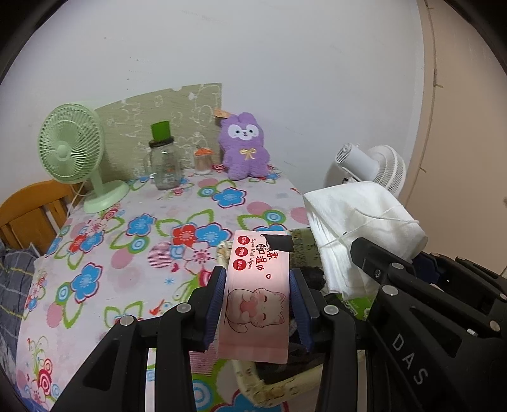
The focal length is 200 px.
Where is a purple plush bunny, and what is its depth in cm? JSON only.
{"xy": [244, 149], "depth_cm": 51.4}
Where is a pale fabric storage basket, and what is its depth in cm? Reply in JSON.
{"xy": [250, 383], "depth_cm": 9.6}
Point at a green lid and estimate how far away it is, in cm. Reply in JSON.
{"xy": [160, 130], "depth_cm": 41.7}
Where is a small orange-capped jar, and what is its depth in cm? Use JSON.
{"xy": [203, 162], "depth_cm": 55.1}
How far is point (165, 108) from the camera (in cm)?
48.5
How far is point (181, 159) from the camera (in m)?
0.602
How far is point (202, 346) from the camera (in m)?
0.064
